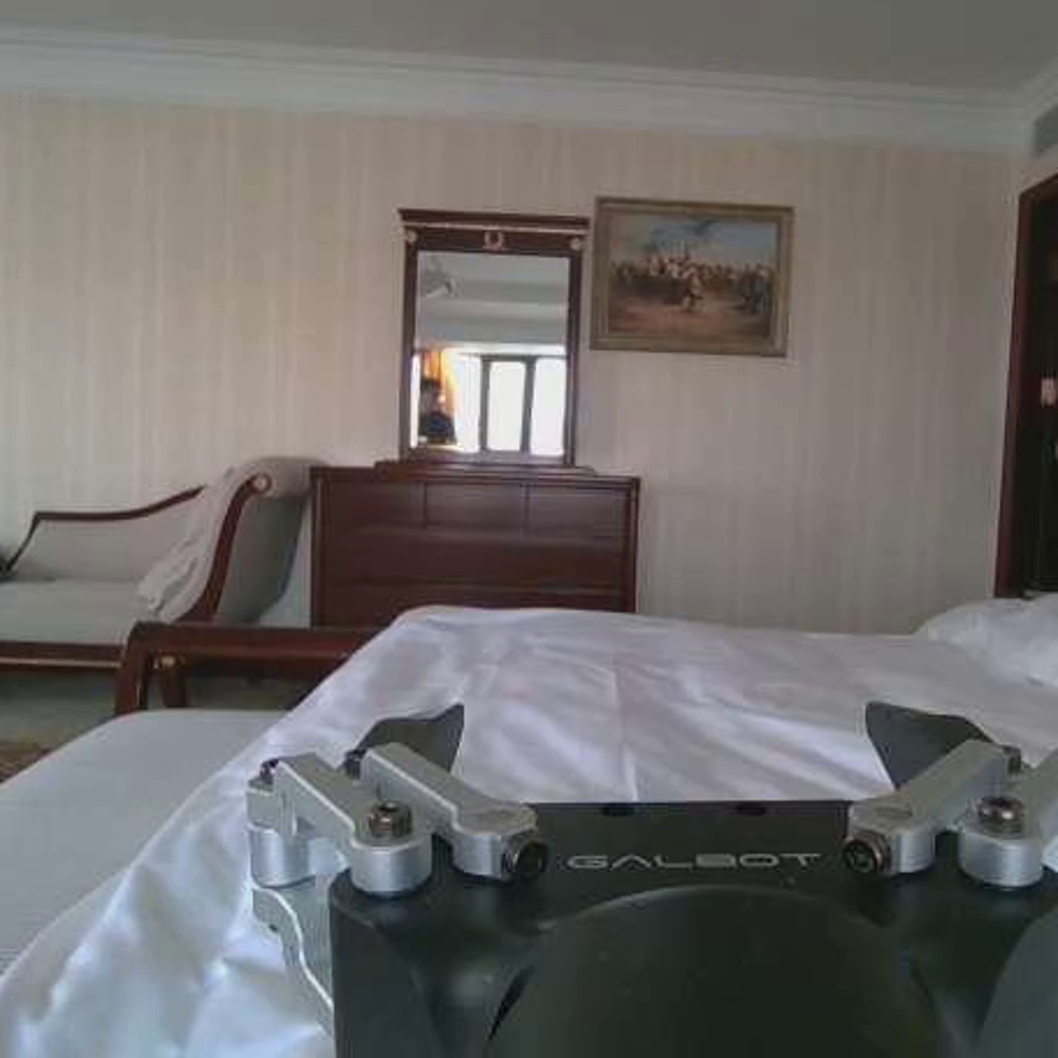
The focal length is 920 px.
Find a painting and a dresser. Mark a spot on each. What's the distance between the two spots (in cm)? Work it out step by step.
Painting: at (692, 274), depth ≈ 369.8 cm
Dresser: at (414, 530), depth ≈ 322.4 cm
Gap in the image plane ≈ 144.6 cm
Depth gap = 369.8 - 322.4 = 47.4 cm
Straight-line distance = √(gap in the image plane² + depth gap²) = √(144.6² + 47.4²) = 152.2 cm
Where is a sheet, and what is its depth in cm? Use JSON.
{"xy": [590, 704], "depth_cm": 112.0}
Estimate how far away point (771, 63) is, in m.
3.532
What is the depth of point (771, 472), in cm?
377.1
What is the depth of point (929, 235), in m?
3.753
